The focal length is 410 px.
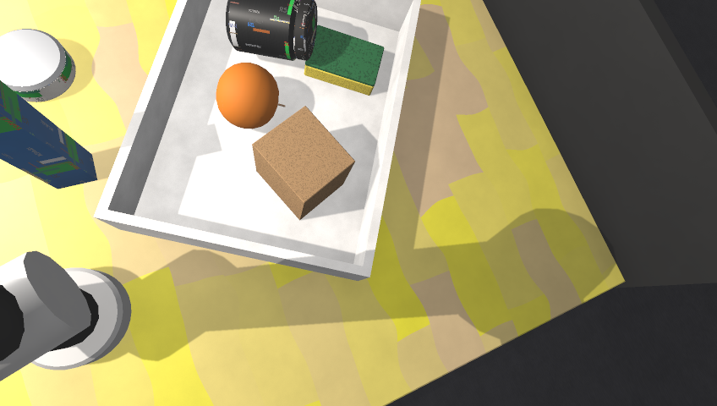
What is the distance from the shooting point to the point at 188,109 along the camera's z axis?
543 mm

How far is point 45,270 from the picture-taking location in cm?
34.5

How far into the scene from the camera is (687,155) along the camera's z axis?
470 millimetres

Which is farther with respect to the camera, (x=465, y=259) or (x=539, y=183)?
(x=539, y=183)

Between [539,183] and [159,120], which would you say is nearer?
[159,120]

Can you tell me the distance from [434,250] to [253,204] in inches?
9.95

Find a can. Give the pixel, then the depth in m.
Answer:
[35, 65], 0.488 m

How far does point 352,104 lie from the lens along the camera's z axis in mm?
590

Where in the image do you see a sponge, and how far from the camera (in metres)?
(344, 61), 0.568 metres

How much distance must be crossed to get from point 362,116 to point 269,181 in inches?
6.70

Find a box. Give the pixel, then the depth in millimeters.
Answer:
[302,161], 454 millimeters

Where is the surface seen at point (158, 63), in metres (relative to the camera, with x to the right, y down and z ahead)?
(-0.234, -0.163, 0.475)

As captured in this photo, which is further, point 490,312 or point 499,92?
point 499,92

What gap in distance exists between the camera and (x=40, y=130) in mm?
387

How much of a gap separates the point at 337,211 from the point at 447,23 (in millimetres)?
367

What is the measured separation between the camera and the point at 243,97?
48.1 centimetres

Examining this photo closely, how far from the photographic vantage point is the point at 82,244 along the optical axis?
48.3 centimetres

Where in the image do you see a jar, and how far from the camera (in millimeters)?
(272, 27), 492 millimeters

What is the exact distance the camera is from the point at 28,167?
0.42 m

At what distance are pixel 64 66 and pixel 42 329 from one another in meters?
0.34

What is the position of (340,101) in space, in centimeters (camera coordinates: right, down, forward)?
(-2.6, -14.7, 58.8)
